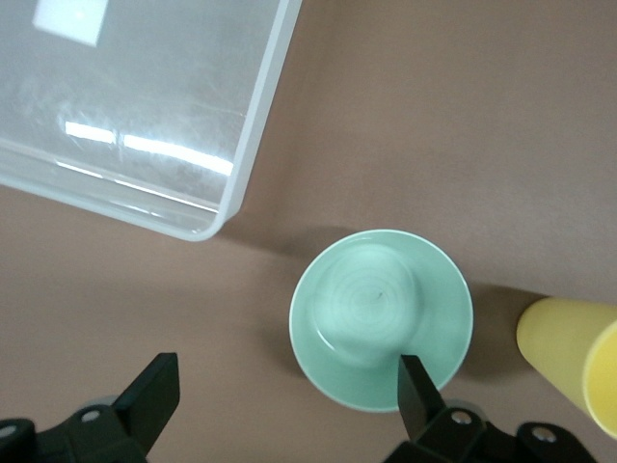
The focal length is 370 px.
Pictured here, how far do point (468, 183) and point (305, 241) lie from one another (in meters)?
0.13

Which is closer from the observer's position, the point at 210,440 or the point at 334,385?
the point at 334,385

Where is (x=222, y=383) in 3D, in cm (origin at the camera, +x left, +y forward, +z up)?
(6.8, 28.2, -11.2)

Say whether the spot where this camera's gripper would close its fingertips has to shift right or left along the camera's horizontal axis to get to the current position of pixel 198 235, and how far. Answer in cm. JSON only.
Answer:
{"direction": "left", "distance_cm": 4.3}

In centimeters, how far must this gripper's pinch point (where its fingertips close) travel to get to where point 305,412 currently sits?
14.3

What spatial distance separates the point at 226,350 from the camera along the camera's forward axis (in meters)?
0.28

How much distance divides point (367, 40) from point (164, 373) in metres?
0.26

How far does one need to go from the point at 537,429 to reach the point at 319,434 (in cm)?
22.2

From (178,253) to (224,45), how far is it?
0.15m

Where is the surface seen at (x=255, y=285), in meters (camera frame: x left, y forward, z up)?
(0.042, 0.280, -0.037)

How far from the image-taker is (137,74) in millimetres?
268

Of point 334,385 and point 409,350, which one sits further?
point 409,350

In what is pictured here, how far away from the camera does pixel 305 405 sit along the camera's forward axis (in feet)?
0.94

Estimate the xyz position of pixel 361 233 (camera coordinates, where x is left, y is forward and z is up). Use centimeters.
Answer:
(-3.3, 24.6, 0.1)

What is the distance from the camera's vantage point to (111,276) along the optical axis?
27.5 cm

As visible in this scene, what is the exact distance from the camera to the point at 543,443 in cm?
9.2

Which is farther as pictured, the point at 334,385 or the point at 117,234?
the point at 117,234

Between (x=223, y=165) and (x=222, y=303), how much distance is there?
0.336 feet

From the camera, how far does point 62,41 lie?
265mm

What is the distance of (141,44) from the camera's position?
10.52 inches

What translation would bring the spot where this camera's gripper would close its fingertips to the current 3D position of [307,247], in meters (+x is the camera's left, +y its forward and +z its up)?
(-0.007, 0.116, 0.053)

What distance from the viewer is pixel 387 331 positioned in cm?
28.3

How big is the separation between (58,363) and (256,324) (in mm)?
151

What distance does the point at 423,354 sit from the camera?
10.47 inches

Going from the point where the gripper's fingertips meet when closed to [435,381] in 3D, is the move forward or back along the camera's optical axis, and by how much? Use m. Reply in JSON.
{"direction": "forward", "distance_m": 0.081}
